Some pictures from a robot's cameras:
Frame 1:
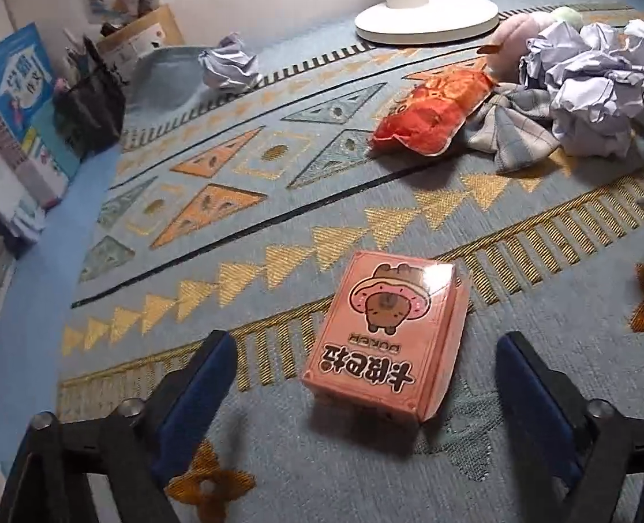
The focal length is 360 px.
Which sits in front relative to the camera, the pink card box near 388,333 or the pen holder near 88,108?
pink card box
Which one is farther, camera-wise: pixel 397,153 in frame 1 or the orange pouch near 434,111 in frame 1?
pixel 397,153 in frame 1
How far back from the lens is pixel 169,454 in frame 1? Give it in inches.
2.8
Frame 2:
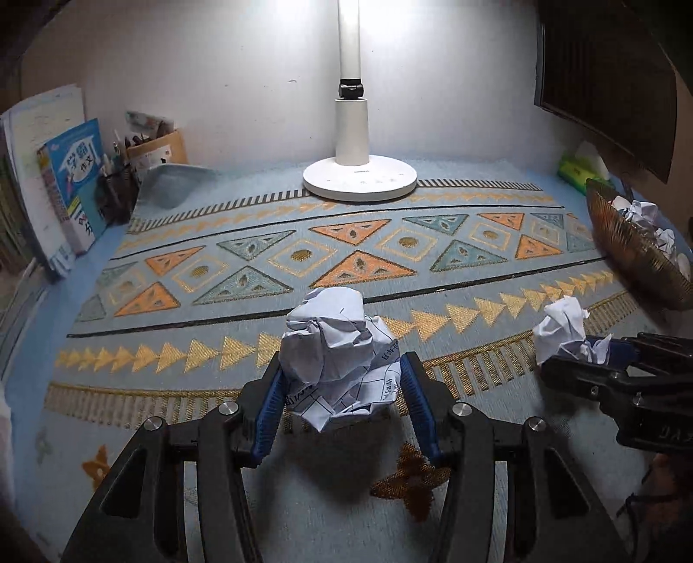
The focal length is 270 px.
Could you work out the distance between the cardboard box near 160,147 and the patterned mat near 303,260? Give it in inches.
11.3
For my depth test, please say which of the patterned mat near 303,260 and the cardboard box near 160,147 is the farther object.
cardboard box
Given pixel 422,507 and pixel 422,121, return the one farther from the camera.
pixel 422,121
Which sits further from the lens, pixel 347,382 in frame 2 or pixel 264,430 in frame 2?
pixel 347,382 in frame 2
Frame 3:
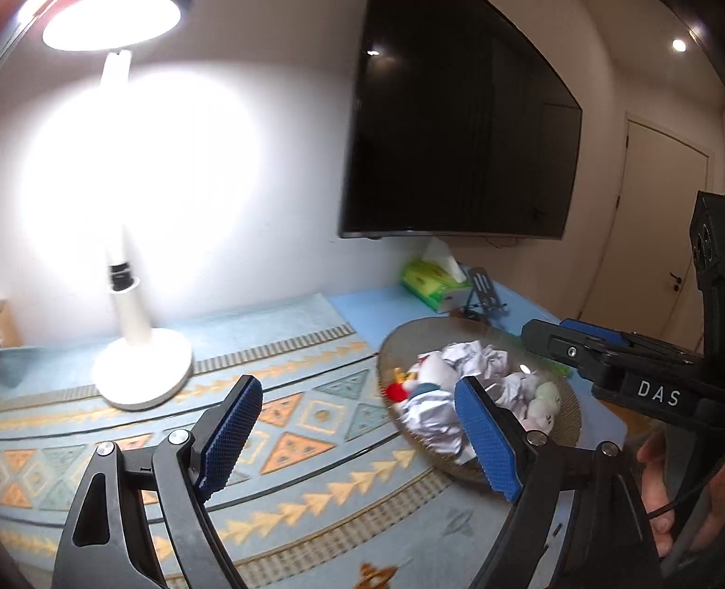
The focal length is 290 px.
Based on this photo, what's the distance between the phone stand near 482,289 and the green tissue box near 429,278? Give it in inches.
4.6
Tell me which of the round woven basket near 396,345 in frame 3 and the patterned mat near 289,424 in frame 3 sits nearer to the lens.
patterned mat
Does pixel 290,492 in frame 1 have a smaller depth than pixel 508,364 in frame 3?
yes
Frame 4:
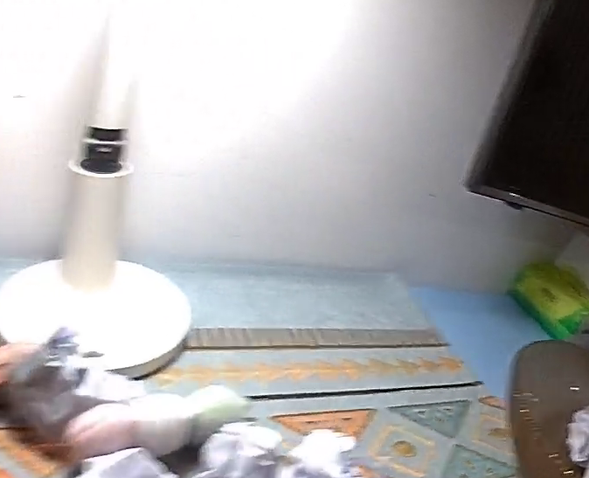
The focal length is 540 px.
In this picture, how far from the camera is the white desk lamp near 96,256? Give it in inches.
15.6
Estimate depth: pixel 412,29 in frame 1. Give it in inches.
10.3
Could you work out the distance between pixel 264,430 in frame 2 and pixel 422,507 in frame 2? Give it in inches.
3.4
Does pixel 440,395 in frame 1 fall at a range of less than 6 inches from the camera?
yes
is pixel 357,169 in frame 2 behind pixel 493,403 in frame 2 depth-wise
yes
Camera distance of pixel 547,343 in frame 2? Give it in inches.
4.5
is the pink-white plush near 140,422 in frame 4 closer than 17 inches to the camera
yes
